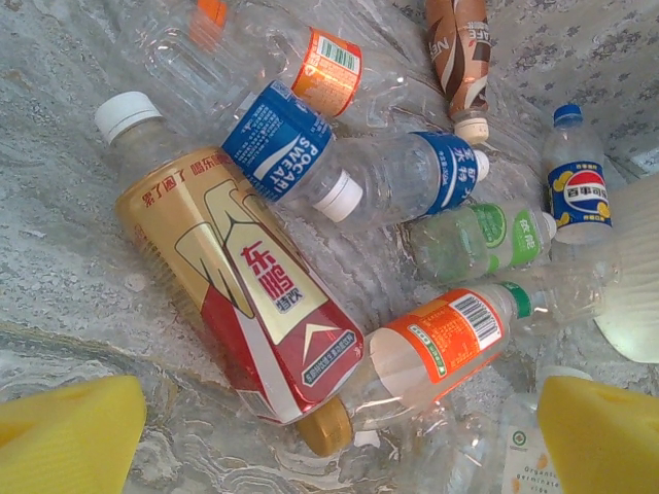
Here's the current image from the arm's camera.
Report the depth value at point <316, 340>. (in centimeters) That's 20.0 centimeters.
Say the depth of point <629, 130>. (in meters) I'd estimate 0.608 meters.
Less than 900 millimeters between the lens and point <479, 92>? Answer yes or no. Yes
